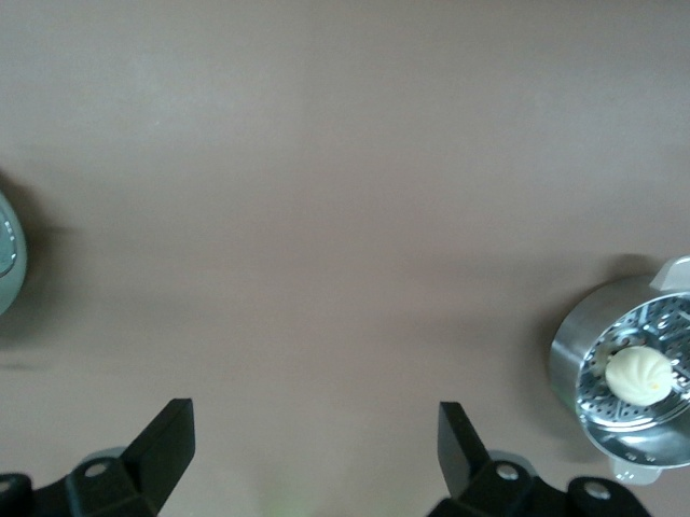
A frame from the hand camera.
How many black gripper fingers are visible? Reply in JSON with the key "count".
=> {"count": 2}
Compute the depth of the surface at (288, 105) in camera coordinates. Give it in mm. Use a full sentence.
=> The depth at the surface at (288, 105) is 506 mm.
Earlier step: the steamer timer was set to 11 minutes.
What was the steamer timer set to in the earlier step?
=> The steamer timer was set to 11 minutes.
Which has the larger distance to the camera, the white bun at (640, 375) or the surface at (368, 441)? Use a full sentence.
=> Out of the white bun at (640, 375) and the surface at (368, 441), the one further from the camera is the surface at (368, 441).
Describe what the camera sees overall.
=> The view looks down on a plain, pale beige-grey surface that is mostly empty. On the right is a round metal pot with a perforated tray inside and a pale bun on it, and part of a light green rounded object shows at the left edge. Two black gripper fingers reach in from the bottom.
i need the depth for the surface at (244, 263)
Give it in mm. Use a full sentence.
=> The camera sees the surface at (244, 263) at a depth of 552 mm.
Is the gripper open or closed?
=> Open
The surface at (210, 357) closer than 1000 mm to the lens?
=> Yes
